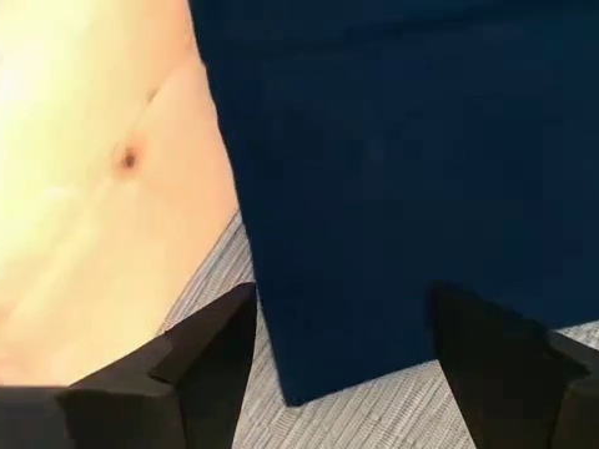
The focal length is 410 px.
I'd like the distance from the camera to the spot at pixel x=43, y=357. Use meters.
About 0.144 meters.
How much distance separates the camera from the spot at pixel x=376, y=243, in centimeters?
About 14.3 centimeters.
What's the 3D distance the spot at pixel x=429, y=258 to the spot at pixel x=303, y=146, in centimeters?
About 6.0 centimeters.
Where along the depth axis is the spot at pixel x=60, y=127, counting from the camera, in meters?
About 0.146 meters.
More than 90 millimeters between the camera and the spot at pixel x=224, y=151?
Yes.
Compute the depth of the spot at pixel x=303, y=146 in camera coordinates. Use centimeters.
About 14.1 centimeters.
